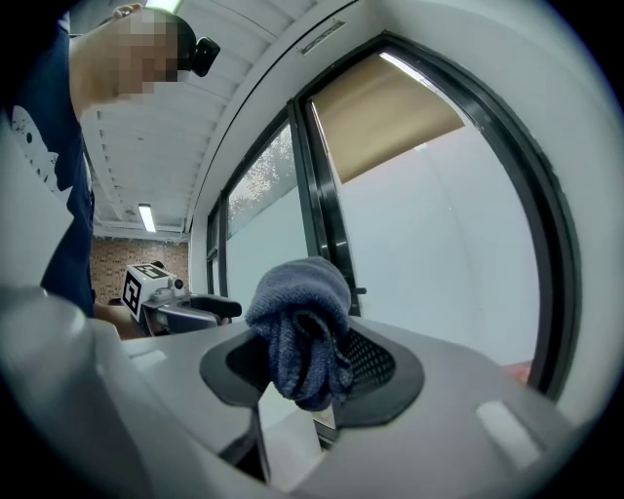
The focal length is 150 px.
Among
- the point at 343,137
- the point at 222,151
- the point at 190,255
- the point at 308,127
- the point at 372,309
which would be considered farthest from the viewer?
the point at 190,255

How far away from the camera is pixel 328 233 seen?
664 millimetres

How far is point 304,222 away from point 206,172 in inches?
73.92

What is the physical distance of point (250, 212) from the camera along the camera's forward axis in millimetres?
1364

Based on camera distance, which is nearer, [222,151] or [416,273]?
[416,273]

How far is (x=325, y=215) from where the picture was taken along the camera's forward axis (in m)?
0.686

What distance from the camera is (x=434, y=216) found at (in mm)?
404

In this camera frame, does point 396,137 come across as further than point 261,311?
Yes

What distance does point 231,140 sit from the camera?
1.289m

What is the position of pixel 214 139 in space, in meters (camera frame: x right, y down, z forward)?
(-1.061, -1.151, 1.233)

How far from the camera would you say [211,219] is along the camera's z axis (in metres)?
2.460

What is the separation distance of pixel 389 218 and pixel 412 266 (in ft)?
0.635

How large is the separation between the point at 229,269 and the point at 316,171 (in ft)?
5.104

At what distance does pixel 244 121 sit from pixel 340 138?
1.150 m

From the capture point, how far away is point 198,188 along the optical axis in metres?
1.886

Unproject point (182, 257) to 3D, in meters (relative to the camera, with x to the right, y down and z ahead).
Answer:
(-3.195, 0.323, 2.948)

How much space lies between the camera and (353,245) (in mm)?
607

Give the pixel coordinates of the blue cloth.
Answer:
(299, 332)
